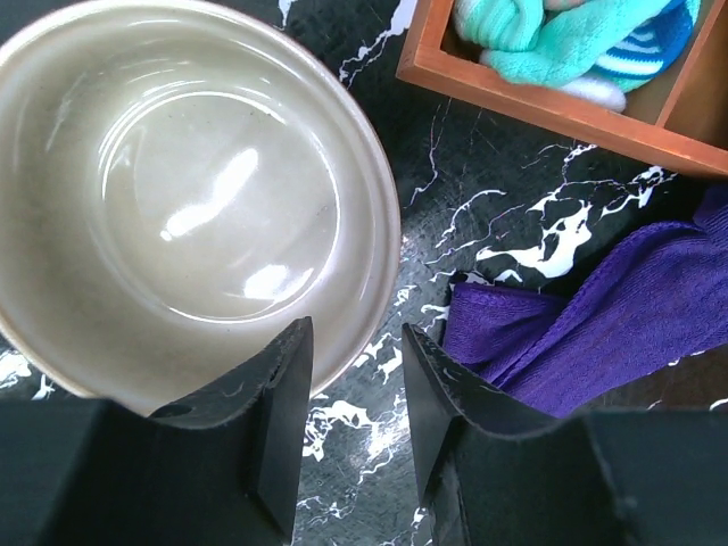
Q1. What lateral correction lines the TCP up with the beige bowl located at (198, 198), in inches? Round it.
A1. left: 3 in

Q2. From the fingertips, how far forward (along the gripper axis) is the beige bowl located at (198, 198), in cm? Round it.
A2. 7 cm

